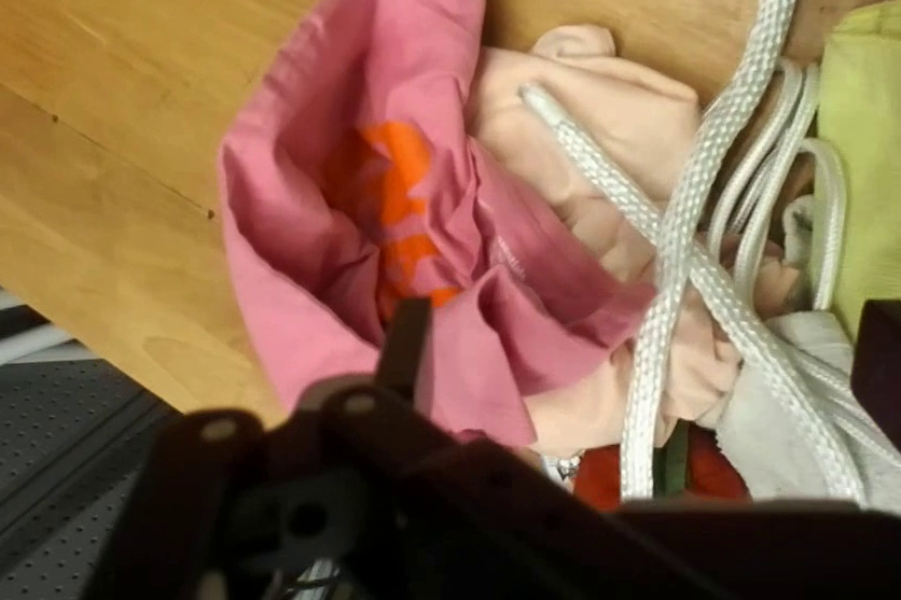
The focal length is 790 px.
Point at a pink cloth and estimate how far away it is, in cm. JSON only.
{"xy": [377, 213], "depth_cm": 39.3}
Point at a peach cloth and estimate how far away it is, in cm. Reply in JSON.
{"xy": [636, 108], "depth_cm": 34.3}
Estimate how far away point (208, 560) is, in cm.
8.5
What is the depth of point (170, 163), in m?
0.500
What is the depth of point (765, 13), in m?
0.329
